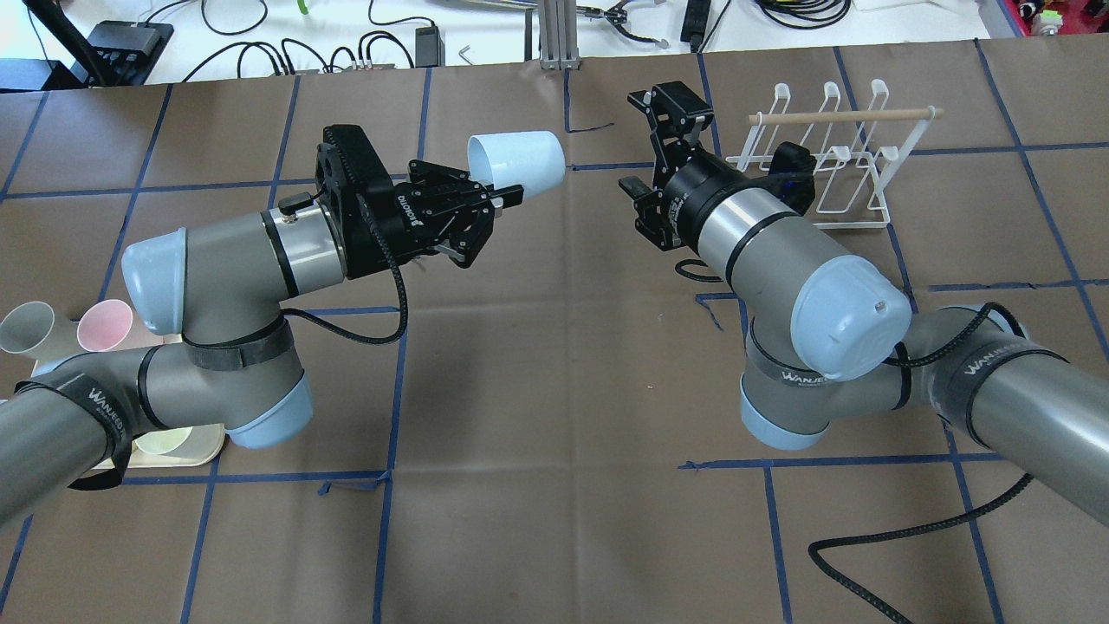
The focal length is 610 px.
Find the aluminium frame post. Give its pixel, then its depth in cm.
(559, 52), 103.6 cm
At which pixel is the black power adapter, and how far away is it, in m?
(430, 54), 1.184 m
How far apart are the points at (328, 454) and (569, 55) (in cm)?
74.7
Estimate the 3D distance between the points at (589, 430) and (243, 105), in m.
0.853
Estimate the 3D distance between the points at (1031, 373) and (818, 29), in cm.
100.3
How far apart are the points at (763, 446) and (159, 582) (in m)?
0.780
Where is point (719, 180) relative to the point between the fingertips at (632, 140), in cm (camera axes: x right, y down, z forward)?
5.3, 7.0, -13.5
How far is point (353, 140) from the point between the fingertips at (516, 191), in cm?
17.5
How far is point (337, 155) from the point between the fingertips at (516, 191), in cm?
19.0
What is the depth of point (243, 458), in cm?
81.1
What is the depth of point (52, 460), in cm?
42.1
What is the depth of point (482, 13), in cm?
125.0
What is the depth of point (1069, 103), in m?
0.988
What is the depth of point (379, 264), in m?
0.527
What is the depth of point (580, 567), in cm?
73.9
